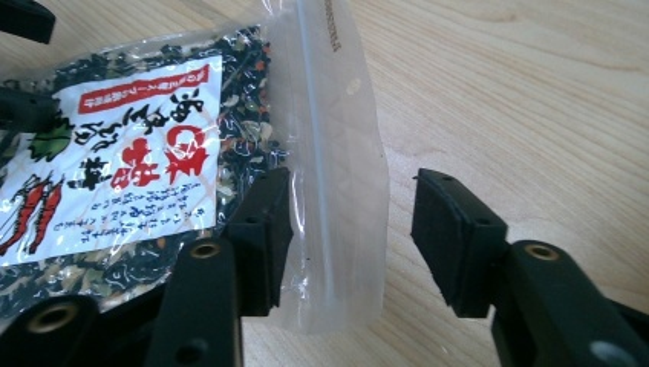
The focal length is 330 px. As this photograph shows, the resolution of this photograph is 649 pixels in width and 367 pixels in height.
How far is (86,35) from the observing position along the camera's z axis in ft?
0.756

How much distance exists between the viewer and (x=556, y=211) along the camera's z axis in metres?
0.142

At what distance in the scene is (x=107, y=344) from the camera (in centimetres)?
5.9

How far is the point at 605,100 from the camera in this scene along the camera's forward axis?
0.159m

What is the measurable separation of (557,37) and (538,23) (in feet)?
0.044

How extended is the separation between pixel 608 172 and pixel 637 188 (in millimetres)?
12

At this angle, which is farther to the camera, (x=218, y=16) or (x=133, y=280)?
(x=218, y=16)

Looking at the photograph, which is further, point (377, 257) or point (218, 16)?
point (218, 16)

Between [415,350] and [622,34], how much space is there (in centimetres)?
19.1

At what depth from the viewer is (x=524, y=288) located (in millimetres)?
61

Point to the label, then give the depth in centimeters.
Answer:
(130, 161), 16.1 centimeters

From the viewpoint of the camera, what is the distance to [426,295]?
0.447 feet

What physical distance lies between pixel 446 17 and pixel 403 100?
6.3 centimetres

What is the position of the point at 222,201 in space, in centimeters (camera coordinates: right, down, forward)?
(-4.4, 0.8, 14.6)

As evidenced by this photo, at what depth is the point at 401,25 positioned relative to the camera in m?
0.194

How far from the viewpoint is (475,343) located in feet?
0.419

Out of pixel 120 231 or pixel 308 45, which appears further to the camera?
pixel 308 45

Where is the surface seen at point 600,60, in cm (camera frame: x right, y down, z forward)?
(14.1, -6.3, 16.8)
